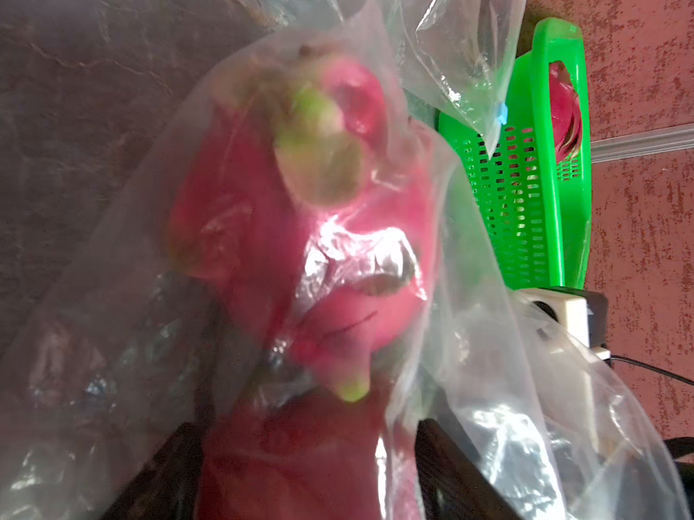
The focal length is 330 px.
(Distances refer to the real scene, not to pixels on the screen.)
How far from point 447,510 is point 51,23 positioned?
0.175 metres

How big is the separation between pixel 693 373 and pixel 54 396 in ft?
2.904

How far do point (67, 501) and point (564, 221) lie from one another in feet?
2.075

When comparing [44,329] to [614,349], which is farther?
[614,349]

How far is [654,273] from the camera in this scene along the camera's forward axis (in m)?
0.701

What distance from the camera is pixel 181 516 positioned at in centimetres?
8.0

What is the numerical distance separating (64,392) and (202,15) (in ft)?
0.495

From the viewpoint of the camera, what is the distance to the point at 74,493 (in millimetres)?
104

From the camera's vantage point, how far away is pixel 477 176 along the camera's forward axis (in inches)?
12.86

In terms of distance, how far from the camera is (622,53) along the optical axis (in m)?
0.524

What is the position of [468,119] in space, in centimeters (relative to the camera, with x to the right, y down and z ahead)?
(7.9, -8.7, 22.9)

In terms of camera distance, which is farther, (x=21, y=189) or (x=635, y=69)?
(x=635, y=69)

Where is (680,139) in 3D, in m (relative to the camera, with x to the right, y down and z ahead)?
(0.617, -0.213, 0.694)

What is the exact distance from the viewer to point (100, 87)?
0.356 ft

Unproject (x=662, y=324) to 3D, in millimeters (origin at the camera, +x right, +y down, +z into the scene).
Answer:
(566, 108, 682)

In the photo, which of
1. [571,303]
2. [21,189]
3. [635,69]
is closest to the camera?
[21,189]

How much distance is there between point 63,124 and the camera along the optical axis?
0.100 m

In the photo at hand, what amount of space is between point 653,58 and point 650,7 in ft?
0.352

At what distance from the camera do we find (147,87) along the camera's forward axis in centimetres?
12.1

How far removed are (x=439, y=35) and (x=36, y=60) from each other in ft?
0.675

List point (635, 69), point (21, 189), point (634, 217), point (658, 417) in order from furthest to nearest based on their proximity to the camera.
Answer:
point (634, 217) > point (658, 417) > point (635, 69) > point (21, 189)

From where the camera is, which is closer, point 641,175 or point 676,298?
point 676,298

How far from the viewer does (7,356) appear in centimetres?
9.0
